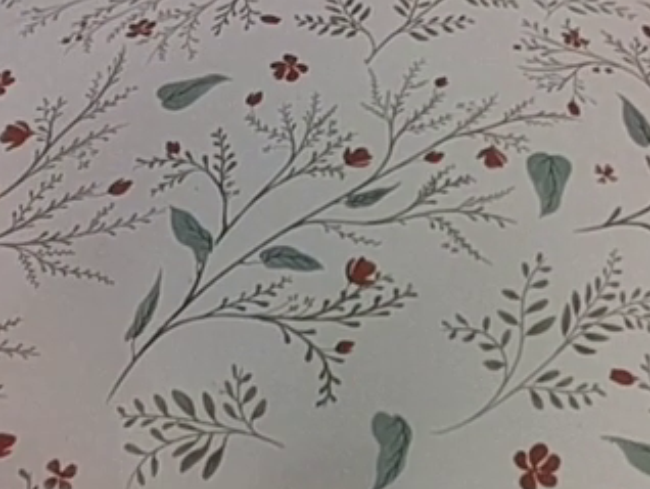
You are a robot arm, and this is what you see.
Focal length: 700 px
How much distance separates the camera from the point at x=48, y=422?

Approx. 22.4 centimeters.

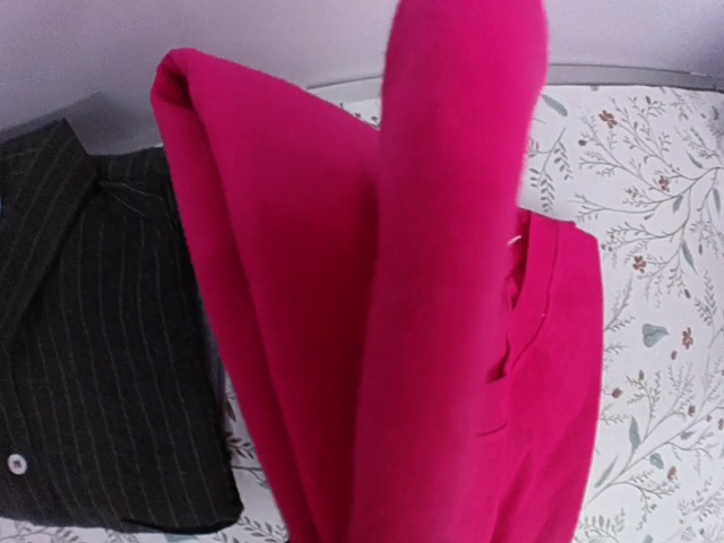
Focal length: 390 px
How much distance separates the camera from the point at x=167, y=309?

Approx. 16.2 centimeters.

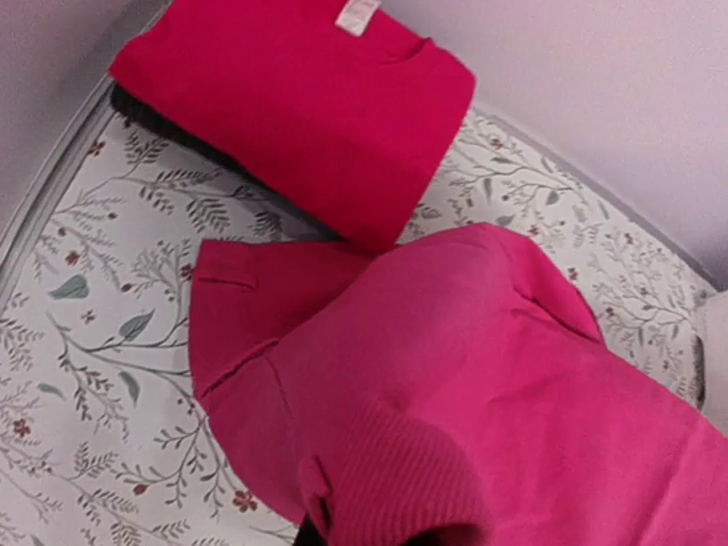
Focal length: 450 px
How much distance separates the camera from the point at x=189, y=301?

Approx. 33.1 centimeters.

